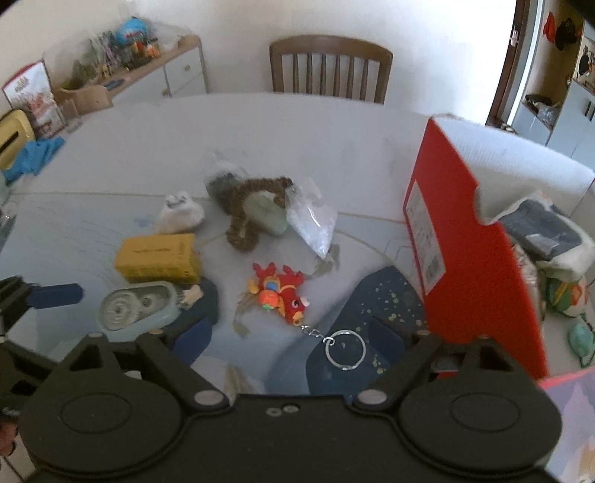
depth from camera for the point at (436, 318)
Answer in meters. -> Roughly 0.184 m
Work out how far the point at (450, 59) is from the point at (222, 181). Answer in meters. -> Roughly 1.123 m
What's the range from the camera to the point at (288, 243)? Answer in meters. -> Roughly 0.250 m
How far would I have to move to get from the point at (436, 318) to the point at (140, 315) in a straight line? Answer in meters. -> Roughly 0.228 m
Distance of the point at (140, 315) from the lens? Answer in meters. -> Roughly 0.191 m
